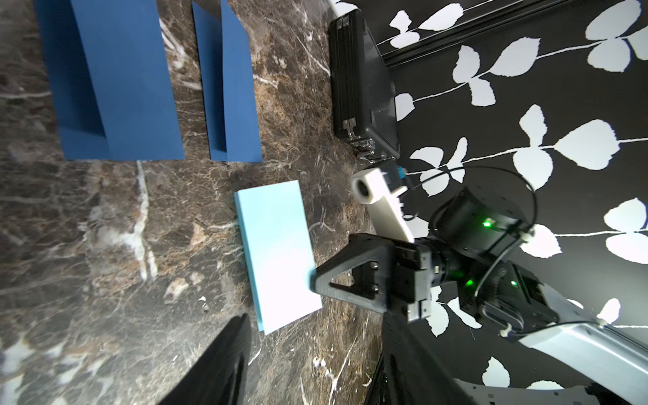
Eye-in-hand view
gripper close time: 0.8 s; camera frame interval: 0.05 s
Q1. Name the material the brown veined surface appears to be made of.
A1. Marble or a marble-look material

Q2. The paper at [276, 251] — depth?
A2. 18.7 centimeters

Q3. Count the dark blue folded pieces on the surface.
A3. Two

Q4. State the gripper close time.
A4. The gripper close time is 0.8 s.

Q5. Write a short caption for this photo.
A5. Robot arm beside blue objects on a tabletop

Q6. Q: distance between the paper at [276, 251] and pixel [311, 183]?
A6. 14.7 centimeters

